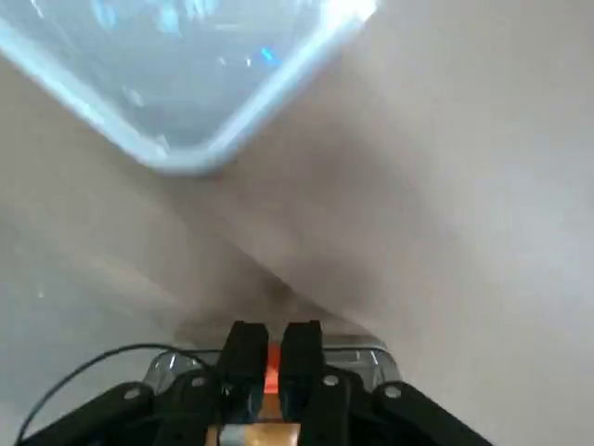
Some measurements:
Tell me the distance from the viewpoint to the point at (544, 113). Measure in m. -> 0.143
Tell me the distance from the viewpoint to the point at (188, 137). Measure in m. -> 0.142
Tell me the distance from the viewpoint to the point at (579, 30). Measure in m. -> 0.130
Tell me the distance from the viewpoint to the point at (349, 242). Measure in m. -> 0.169
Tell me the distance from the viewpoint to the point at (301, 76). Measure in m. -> 0.133
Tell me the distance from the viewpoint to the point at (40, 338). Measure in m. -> 0.190
